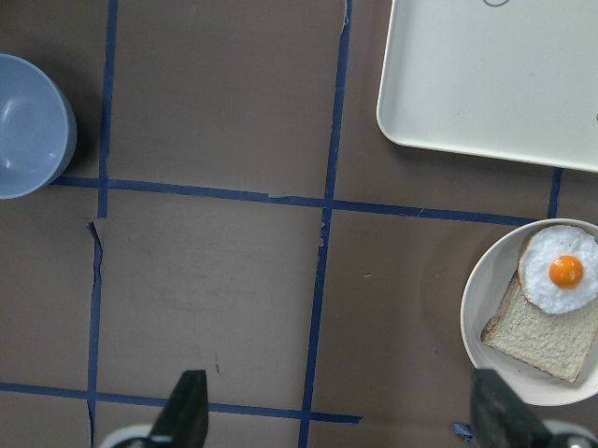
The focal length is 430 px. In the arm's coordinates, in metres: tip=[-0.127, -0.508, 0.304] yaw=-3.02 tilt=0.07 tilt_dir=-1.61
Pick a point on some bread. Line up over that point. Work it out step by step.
Bread: pixel (553, 343)
Where the gripper would land: (312, 265)
Gap right in the picture ≈ 0.254 m
Gap up in the picture ≈ -0.085 m
Picture right, in the arm's axes = (cos(yaw), sin(yaw)) = (cos(-3.02), sin(-3.02)) = (-0.993, -0.121)
Picture up, in the arm's axes = (-sin(yaw), cos(yaw)) = (0.121, -0.993)
Move = gap right × picture right + gap up × picture up = 0.254 × (-0.993, -0.121) + (-0.085) × (0.121, -0.993) = (-0.263, 0.054) m
Goal = tip + move = (-0.127, -0.508) + (-0.263, 0.054) = (-0.390, -0.454) m
Distance to move = √((-0.263)² + 0.054²) = 0.268 m
Lined up before the move (within 0.02 m)? 0.268 ≥ 0.02, so no
